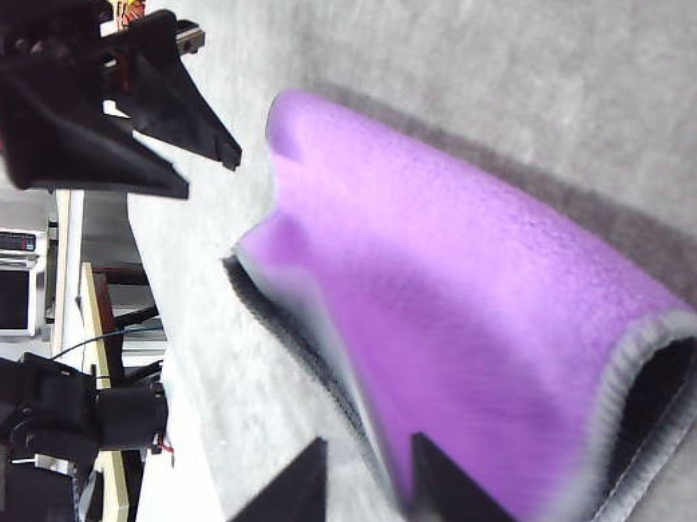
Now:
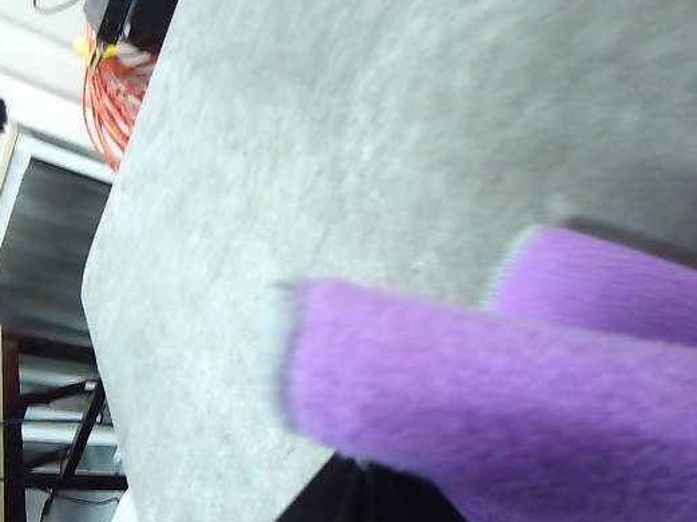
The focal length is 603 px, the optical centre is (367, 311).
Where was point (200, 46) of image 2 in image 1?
out of view
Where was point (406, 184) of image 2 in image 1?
[261, 80]
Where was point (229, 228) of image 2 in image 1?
hidden
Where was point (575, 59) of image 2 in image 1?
out of view
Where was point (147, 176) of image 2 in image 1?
hidden
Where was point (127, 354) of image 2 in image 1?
[156, 249]
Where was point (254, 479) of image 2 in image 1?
[217, 300]
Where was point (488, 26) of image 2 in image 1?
out of view
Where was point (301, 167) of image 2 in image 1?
[220, 81]
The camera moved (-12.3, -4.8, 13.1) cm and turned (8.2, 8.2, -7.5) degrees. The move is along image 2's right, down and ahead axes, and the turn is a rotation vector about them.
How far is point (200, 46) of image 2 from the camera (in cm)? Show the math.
Match in image 1: out of view, so can't triangulate
Depth ≈ 53.9 cm
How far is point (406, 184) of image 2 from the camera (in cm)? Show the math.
Match in image 1: (261, 80)
Lens distortion: small
Corrected for the turn = (261, 80) rotated by (-8.2, -8.2, 7.5) degrees = (202, 152)
Shift in x = 202 − 406 = -204 px
Pixels from centre = 202 − 367 = -165 px
Depth = (focal length × move right − pixels from centre × move ahead) ÷ shift = (603 × (-12.3) − (-165) × 13.1) ÷ (-204) = (-7416.9 − (-2161.5)) ÷ (-204) = -5255.4 ÷ (-204) = 25.8 cm
